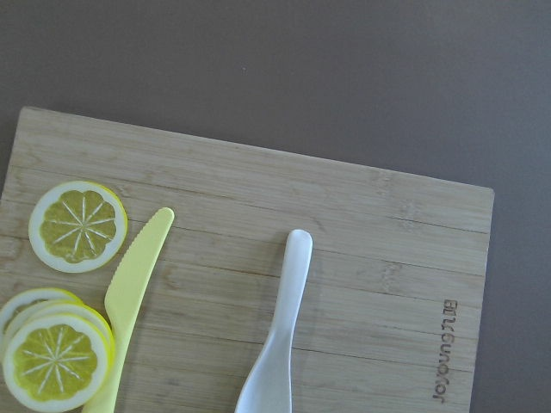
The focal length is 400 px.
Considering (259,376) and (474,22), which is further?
(474,22)

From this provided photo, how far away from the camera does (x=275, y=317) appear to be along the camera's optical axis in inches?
9.95

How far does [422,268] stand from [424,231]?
26 mm

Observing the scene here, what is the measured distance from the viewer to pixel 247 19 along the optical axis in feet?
0.978

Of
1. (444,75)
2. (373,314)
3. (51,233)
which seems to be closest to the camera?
(51,233)

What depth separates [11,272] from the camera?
0.250 meters

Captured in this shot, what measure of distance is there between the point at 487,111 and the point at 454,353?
7.27 inches

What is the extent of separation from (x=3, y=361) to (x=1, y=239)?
7.4 centimetres

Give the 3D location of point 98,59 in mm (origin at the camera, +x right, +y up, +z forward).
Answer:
(-126, 106, 284)

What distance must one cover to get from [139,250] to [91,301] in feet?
0.143

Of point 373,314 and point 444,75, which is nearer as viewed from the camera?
point 373,314

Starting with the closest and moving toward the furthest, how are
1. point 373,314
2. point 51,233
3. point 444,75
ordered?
point 51,233
point 373,314
point 444,75

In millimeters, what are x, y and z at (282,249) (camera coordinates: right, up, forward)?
(5, -27, 273)

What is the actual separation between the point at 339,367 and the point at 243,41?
9.54 inches

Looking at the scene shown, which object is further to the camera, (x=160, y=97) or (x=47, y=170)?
(x=160, y=97)

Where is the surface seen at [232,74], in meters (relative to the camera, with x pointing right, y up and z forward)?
(-0.032, 0.098, 0.293)

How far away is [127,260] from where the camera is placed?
0.838 ft

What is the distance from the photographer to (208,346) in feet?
0.860

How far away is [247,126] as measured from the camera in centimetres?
29.1

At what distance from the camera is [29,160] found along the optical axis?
257 mm

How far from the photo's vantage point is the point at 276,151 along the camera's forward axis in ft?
0.912

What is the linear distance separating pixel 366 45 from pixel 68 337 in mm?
287

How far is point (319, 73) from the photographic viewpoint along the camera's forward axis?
30.0 cm
